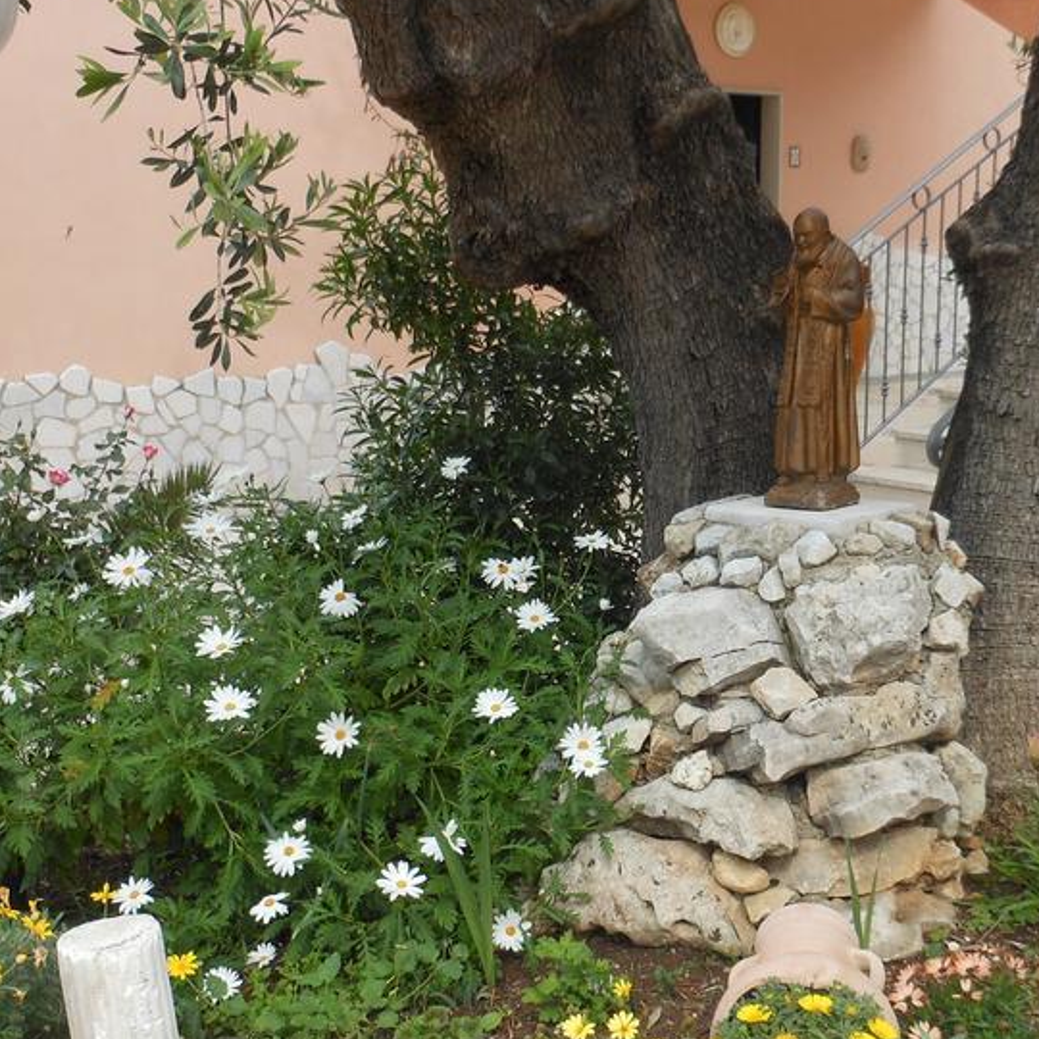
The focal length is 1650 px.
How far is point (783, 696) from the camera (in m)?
3.73
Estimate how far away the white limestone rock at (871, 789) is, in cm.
370.3
